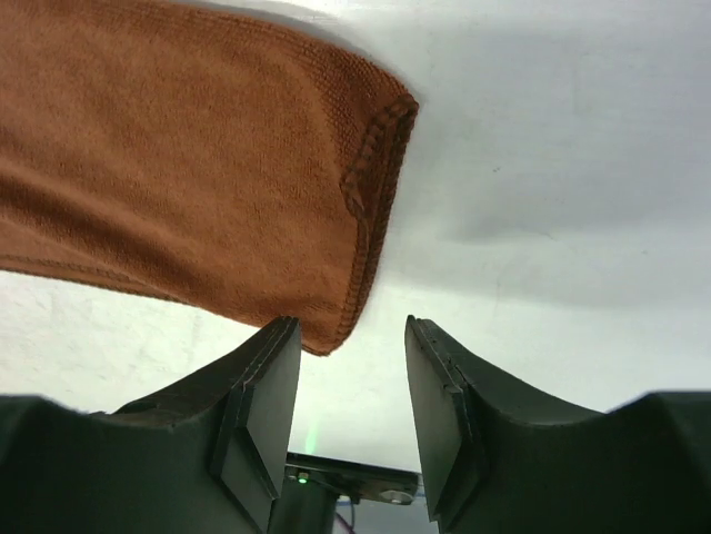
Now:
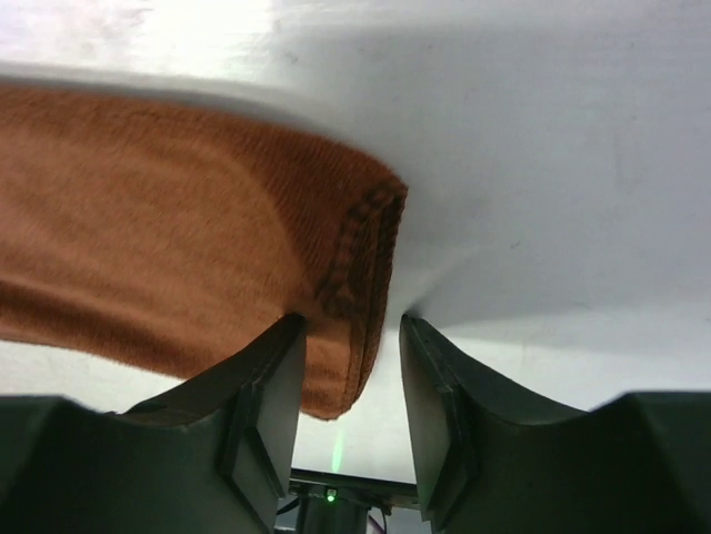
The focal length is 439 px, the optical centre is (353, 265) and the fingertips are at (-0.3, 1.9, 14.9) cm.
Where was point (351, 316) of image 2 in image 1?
[359, 220]
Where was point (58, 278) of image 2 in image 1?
[102, 189]
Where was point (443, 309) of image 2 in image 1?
[434, 234]
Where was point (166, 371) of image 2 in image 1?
[179, 293]
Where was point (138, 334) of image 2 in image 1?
[160, 255]
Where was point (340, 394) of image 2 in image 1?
[335, 326]
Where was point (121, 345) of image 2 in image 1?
[144, 263]
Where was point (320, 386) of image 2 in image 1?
[318, 317]
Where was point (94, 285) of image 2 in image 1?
[133, 198]
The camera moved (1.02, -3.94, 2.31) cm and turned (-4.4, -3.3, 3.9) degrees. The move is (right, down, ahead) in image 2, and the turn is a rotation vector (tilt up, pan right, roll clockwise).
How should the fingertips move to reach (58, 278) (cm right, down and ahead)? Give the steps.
Match in image 1: (102, 189)
Lens distortion: small
With the camera's turn undone = (102, 189) rotated by (4.4, 3.3, -3.9) degrees = (126, 173)
Parallax in y = 173 − 278 = -105 px
Pixels from centre = 173 − 265 = -92 px
Depth = (focal length × move down − pixels from centre × move ahead) / parallax = (439 × (-3.94) − (-92) × 2.31) / (-105) = (-1729.66 − (-212.52)) / (-105) = -1517.14 / (-105) = 14.4 cm
Right of the camera ≈ -9.8 cm
Down from the camera ≈ 0.4 cm
From the fingertips = (right, down, depth) − fingertips = (-9.8, 0.4, 14.4) − (-0.3, 1.9, 14.9) = (-9.5, -1.5, -0.5) cm
Between the fingers? no
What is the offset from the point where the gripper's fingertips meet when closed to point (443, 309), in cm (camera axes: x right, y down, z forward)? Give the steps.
Match in image 1: (434, 234)
Lens distortion: small
With the camera's turn undone = (434, 234) rotated by (4.4, 3.3, -3.9) degrees = (458, 193)
Parallax in y = 193 − 309 = -116 px
Pixels from centre = 193 − 265 = -72 px
Depth = (focal length × move down − pixels from centre × move ahead) / parallax = (439 × (-3.94) − (-72) × 2.31) / (-116) = (-1729.66 − (-166.32)) / (-116) = -1563.34 / (-116) = 13.5 cm
Right of the camera = (x − centre x) × depth / focal length = (443 − 353) × 13.5 / 439 = 2.8 cm
Down from the camera = (y − centre y) × depth / focal length = (309 − 265) × 13.5 / 439 = 1.4 cm
From the fingertips = (right, down, depth) − fingertips = (2.8, 1.4, 13.5) − (-0.3, 1.9, 14.9) = (3.1, -0.5, -1.4) cm
Between the fingers? maybe
